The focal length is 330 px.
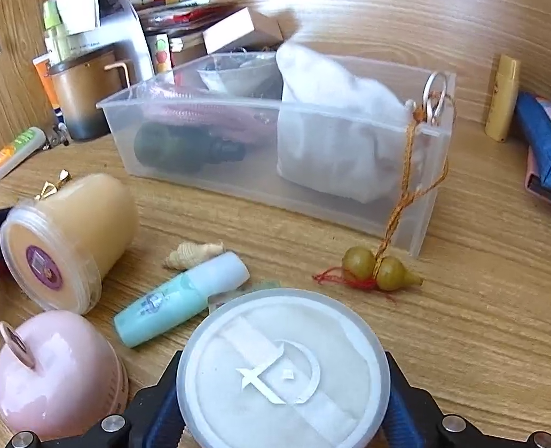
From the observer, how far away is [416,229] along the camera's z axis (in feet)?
0.55

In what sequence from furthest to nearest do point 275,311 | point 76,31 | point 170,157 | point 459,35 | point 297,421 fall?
point 76,31 > point 459,35 > point 170,157 > point 275,311 > point 297,421

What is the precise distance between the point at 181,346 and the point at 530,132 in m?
0.32

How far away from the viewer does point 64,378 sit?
0.301 feet

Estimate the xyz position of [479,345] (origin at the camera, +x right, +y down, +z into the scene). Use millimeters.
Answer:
(98, 54, 129)

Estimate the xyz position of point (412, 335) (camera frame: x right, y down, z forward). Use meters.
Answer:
(0.064, 0.050, 0.137)

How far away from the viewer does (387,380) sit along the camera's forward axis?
0.275 feet

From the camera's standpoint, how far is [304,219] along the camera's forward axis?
0.21m

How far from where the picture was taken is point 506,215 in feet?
0.67

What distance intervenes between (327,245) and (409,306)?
0.194 ft

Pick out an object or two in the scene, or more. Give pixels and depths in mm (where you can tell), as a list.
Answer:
- clear plastic bin (425,201)
- round white powder-puff case (282,388): 82 mm
- gourd charm (379,269): 154 mm
- teal tube (179,298): 148 mm

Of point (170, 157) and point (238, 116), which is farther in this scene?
point (170, 157)

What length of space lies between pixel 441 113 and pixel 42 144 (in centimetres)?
49.7

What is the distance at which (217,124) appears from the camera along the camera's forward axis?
0.634ft

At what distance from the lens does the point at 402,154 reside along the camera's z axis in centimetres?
14.6

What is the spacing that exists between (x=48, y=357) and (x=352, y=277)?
13.9 centimetres

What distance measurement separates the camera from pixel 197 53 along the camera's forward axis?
14.85 inches

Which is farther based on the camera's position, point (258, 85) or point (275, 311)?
point (258, 85)
